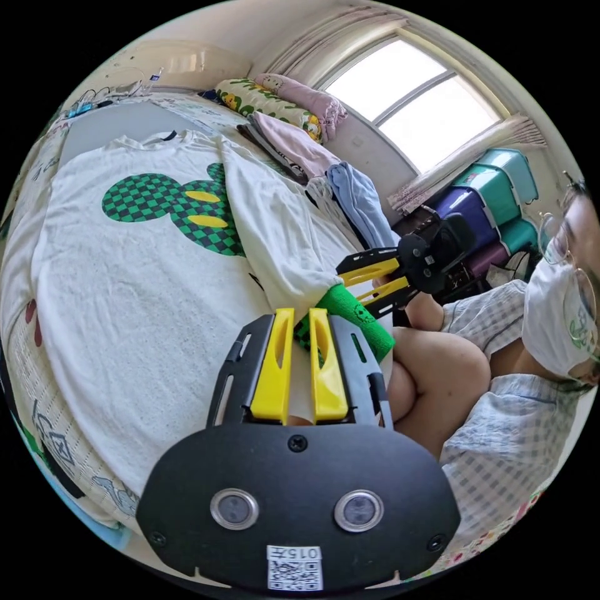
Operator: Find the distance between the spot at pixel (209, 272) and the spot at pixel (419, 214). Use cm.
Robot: Straight line: 164.0 cm.
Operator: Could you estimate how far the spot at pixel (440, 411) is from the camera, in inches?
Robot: 9.2 in from the camera.
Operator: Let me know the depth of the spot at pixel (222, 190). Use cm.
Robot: The camera is 26.8 cm from the spot at pixel (222, 190).
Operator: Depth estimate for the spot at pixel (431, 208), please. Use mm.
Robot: That's 1161 mm.
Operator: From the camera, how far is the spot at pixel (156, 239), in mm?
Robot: Its depth is about 160 mm.
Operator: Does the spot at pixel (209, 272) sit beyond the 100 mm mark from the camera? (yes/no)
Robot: yes
